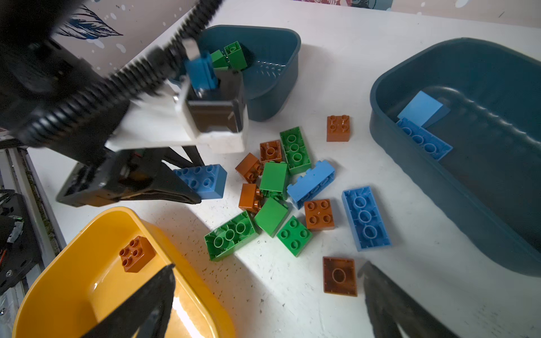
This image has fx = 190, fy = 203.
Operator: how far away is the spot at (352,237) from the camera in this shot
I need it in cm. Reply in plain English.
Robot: The distance between the lens and the spot at (352,237) is 22.8 centimetres.
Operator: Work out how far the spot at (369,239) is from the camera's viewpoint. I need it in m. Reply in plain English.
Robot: The camera sees the spot at (369,239) at a depth of 0.206 metres.
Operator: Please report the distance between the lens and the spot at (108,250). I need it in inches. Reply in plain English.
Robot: From the viewpoint of this photo, the spot at (108,250) is 10.8 inches away.
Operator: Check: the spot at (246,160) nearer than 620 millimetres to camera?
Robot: yes
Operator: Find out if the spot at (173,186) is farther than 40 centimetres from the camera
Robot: no
